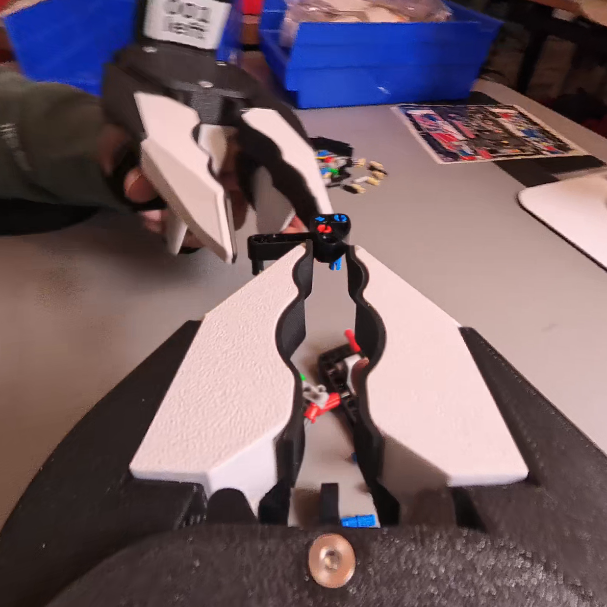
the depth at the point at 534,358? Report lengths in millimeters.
about 245 mm
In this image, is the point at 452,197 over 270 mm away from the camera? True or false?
true
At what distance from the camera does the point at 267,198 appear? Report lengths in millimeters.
about 214 mm
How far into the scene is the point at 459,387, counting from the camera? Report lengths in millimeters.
about 77 mm
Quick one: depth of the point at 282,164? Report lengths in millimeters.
about 188 mm
